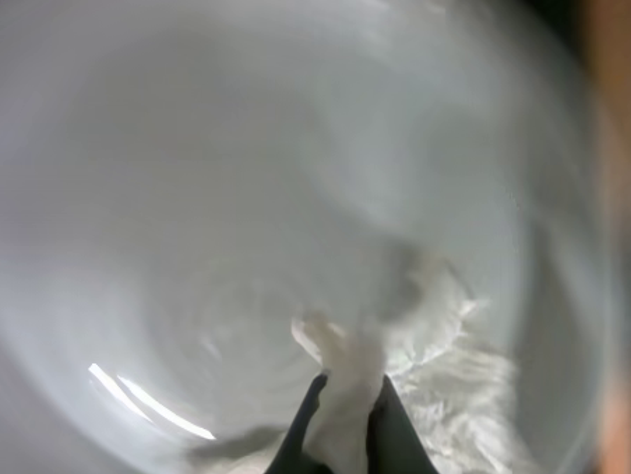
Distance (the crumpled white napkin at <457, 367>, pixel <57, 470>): 13.0 cm
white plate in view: yes
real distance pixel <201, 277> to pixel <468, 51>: 9.1 cm
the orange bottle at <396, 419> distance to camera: can't see any orange bottle
